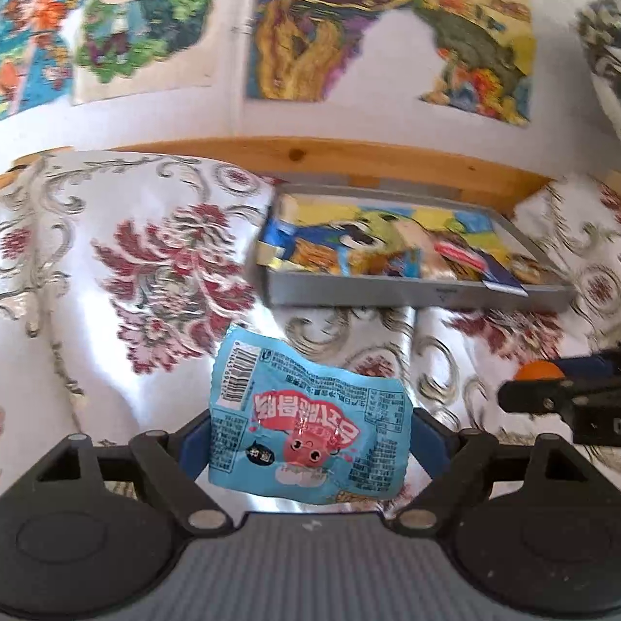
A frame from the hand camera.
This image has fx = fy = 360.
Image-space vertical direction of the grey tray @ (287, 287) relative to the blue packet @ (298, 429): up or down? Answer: up
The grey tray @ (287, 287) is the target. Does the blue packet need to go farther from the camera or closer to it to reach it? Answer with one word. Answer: farther
